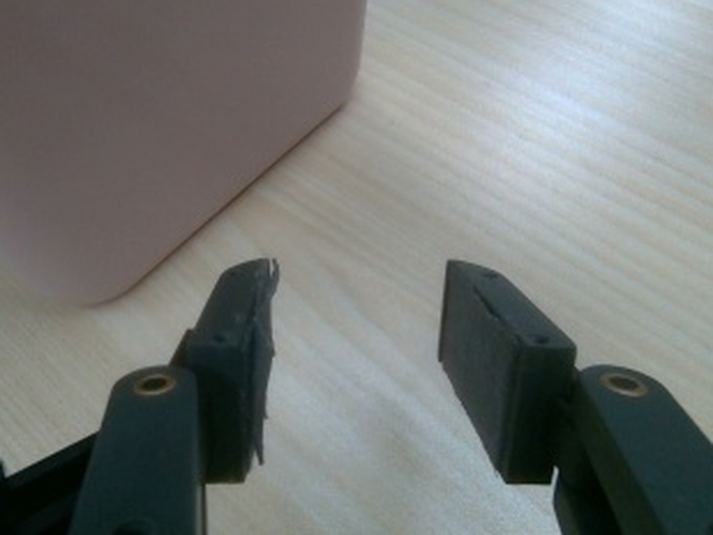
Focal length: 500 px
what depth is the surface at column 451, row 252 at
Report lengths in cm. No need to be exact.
18 cm
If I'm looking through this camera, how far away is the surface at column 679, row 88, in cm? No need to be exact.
23 cm
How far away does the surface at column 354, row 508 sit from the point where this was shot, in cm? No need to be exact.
13 cm
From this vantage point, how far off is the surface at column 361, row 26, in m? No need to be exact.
0.18 m
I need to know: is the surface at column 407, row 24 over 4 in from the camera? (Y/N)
Y
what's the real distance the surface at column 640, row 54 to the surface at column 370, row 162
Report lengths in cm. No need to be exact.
14 cm
